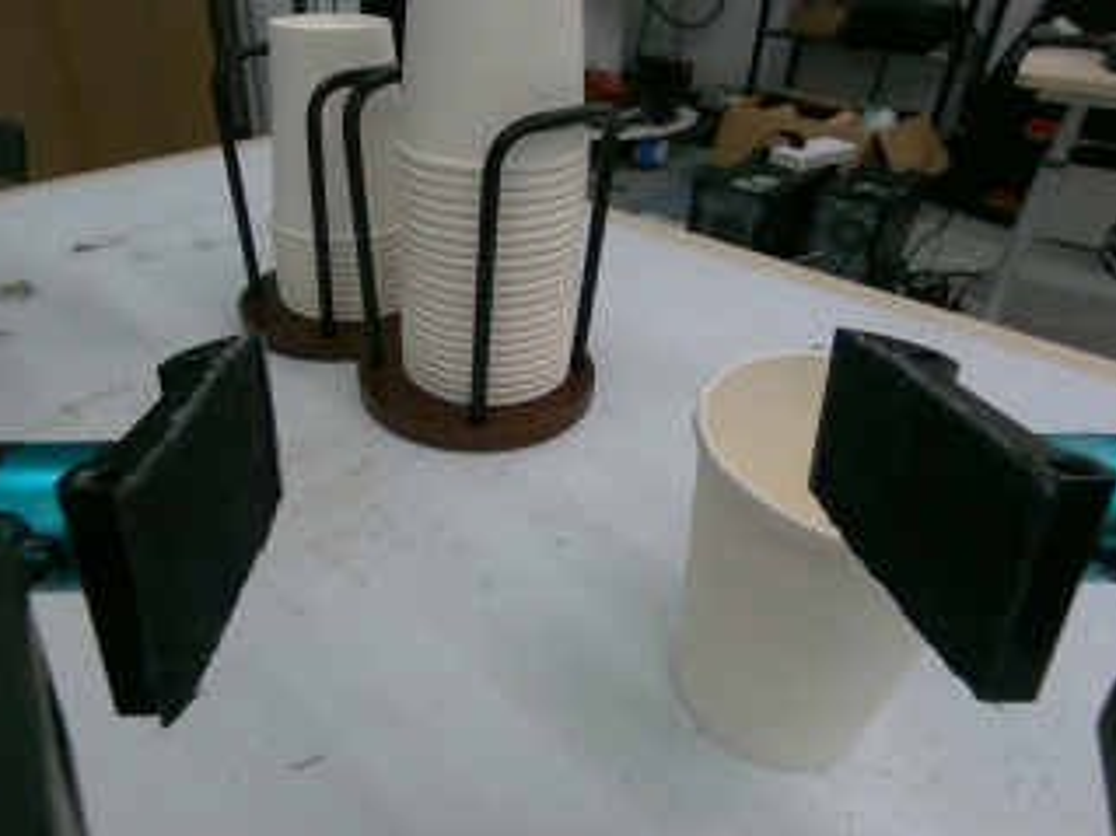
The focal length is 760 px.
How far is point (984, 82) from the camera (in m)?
2.424
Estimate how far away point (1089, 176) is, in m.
1.492
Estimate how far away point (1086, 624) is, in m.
0.242
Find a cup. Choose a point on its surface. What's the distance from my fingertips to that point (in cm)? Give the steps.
Where the fingertips would meet: pixel (546, 463), depth ≈ 11.2 cm
Cup: pixel (792, 568), depth ≈ 15.4 cm
Forward = object depth - fingertip depth = 15.4 - 11.2 = 4.2 cm
Right of the fingertips ≈ 5.3 cm
Down from the fingertips ≈ 2.4 cm
Distance = √(forward² + right² + down²) = √(4.2² + 5.3² + 2.4²) = 7.2 cm
